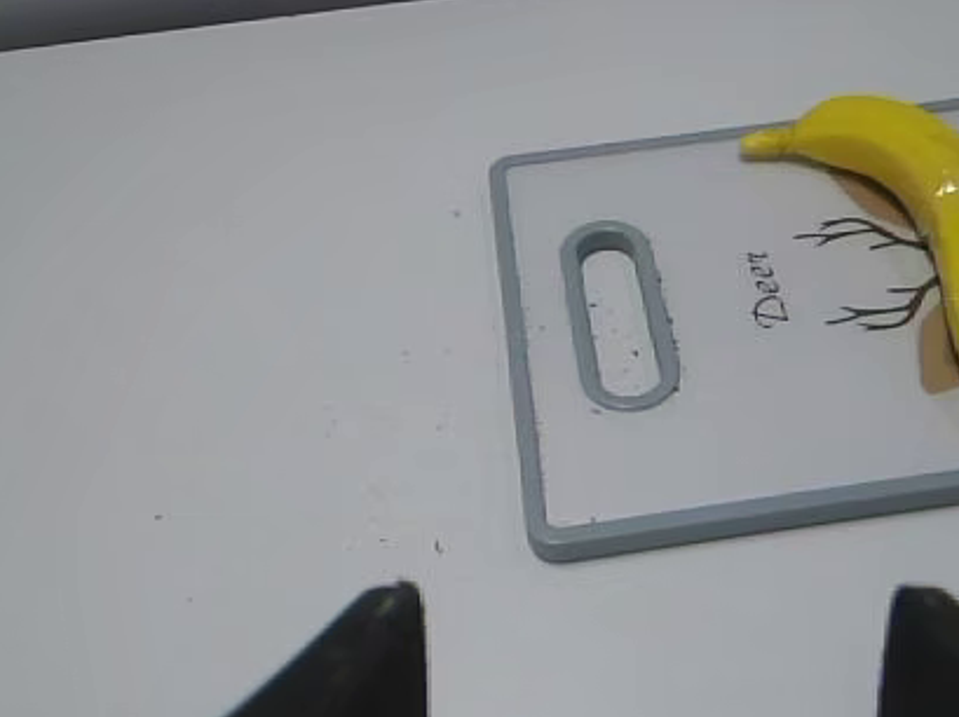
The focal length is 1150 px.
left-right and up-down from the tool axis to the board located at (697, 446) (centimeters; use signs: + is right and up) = (2.1, -11.0)
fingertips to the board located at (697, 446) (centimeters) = 32.1
